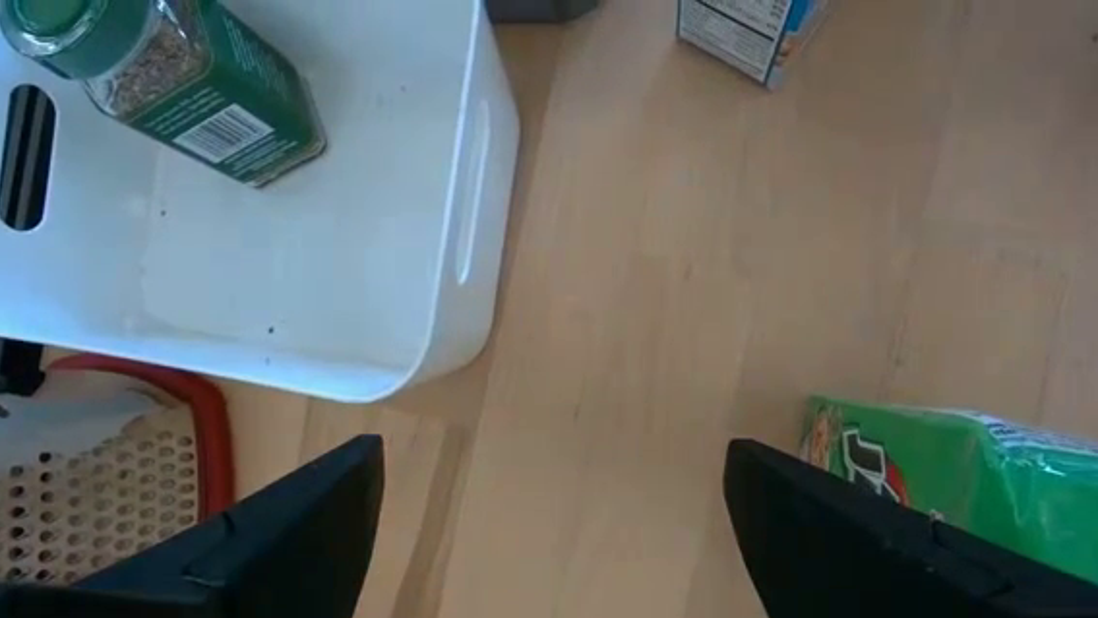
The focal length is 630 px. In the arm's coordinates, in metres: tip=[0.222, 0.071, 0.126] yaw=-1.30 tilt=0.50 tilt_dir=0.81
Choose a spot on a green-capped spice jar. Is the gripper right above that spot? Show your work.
Green-capped spice jar: pixel (175, 68)
Where the gripper would land: (618, 430)
Error right in the image ≈ -0.130 m
Error up in the image ≈ 0.117 m
Image right, in the arm's axes = (cos(yaw), sin(yaw)) = (cos(-1.30), sin(-1.30)) = (0.267, -0.964)
Image up, in the arm's axes = (-sin(yaw), cos(yaw)) = (0.964, 0.267)
Move = error right * image right + error up * image up = -0.130 * (0.267, -0.964) + 0.117 * (0.964, 0.267) = (0.078, 0.157) m
Goal = tip + move = (0.222, 0.071) + (0.078, 0.157) = (0.300, 0.228) m
Length of the move = sqrt(0.078^2 + 0.157^2) = 0.175 m
Lined up (within 0.02 m)? 0.175 >= 0.02, so no
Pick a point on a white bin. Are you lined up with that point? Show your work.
White bin: pixel (308, 283)
Where the gripper would land: (618, 430)
Error right in the image ≈ -0.133 m
Error up in the image ≈ 0.063 m
Image right, in the arm's axes = (cos(yaw), sin(yaw)) = (cos(-1.30), sin(-1.30)) = (0.267, -0.964)
Image up, in the arm's axes = (-sin(yaw), cos(yaw)) = (0.964, 0.267)
Move = error right * image right + error up * image up = -0.133 * (0.267, -0.964) + 0.063 * (0.964, 0.267) = (0.025, 0.145) m
Goal = tip + move = (0.222, 0.071) + (0.025, 0.145) = (0.247, 0.216) m
Length of the move = sqrt(0.025^2 + 0.145^2) = 0.147 m
Lined up (within 0.02 m)? 0.147 >= 0.02, so no
